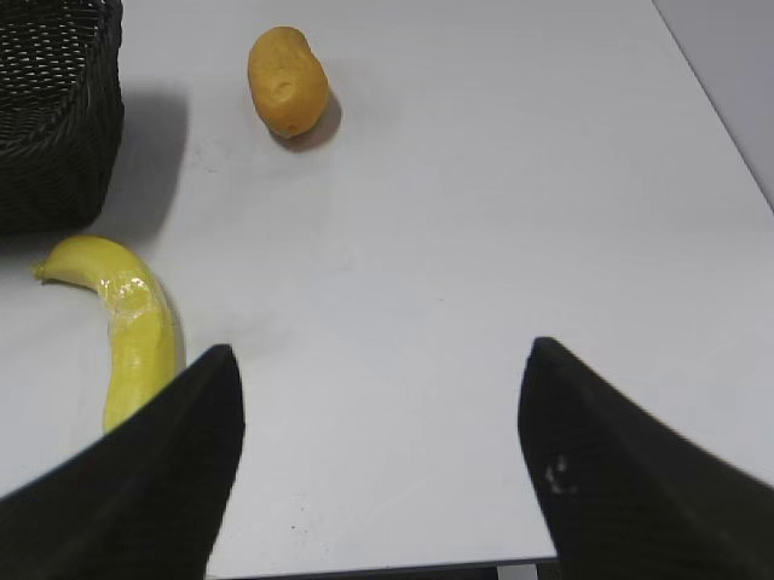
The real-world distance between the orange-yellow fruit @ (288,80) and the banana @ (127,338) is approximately 8.6 inches.
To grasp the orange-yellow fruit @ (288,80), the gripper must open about 2.3 inches.
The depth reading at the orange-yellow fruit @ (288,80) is 17.3 inches.
